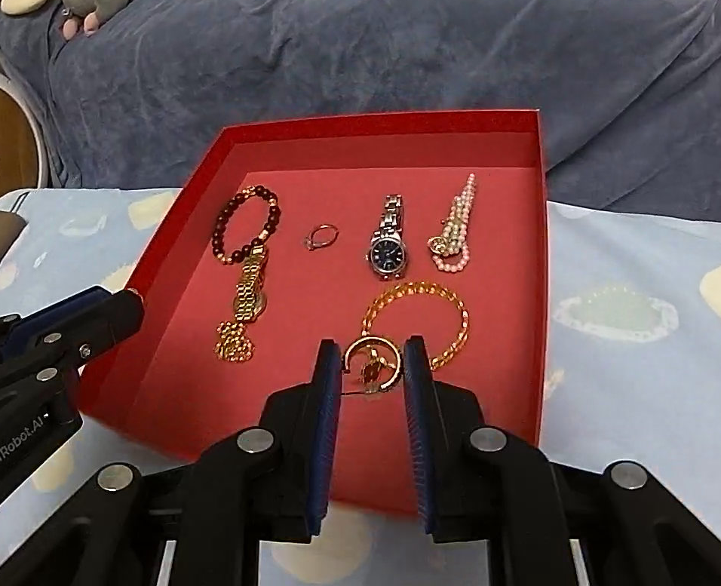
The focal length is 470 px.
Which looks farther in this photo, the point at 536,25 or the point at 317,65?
the point at 317,65

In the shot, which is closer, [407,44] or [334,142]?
[334,142]

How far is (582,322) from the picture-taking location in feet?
0.755

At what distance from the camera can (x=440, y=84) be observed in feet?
2.070

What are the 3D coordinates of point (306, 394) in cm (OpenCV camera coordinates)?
(-1.2, 2.2, 9.9)

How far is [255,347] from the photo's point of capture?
0.277m

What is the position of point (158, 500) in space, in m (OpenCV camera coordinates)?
(-0.036, 0.038, 0.072)

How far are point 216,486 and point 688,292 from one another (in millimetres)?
262

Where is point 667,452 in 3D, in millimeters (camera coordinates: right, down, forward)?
(147, 83, 180)

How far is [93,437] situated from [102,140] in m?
0.936

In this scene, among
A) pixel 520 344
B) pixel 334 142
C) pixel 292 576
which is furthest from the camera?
pixel 334 142

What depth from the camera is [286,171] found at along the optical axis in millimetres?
360

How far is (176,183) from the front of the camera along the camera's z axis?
97.3cm

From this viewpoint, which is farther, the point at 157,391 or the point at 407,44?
the point at 407,44

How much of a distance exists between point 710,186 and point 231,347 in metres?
0.695

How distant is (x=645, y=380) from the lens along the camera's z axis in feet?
0.666

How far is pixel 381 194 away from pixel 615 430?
0.216 m

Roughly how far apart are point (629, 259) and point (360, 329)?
165 mm

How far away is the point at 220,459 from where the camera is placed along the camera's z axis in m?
0.076

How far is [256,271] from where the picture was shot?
0.298 metres

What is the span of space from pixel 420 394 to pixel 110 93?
40.70 inches

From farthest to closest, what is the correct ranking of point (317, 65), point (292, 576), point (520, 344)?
point (317, 65) > point (520, 344) > point (292, 576)

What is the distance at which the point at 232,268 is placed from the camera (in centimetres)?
31.7
